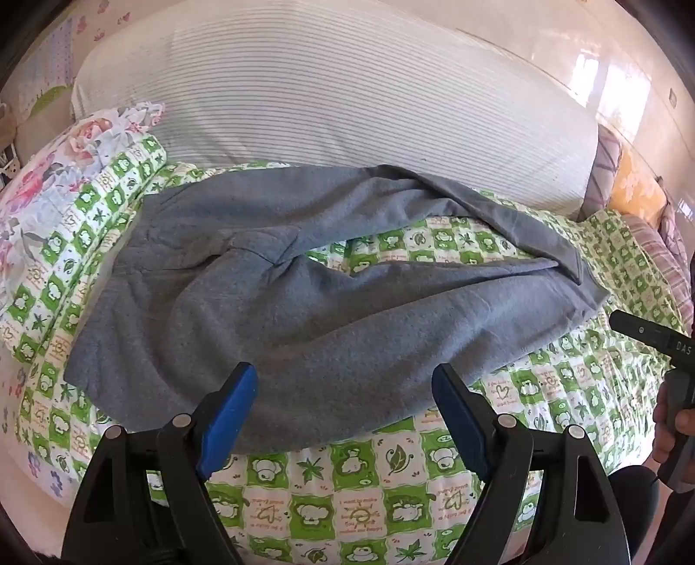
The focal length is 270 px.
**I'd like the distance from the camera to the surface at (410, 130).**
41 cm

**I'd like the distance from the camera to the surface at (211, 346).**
22 cm

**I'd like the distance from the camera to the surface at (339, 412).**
21 cm

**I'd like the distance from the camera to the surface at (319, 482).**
18 cm

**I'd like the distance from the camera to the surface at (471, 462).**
7 cm

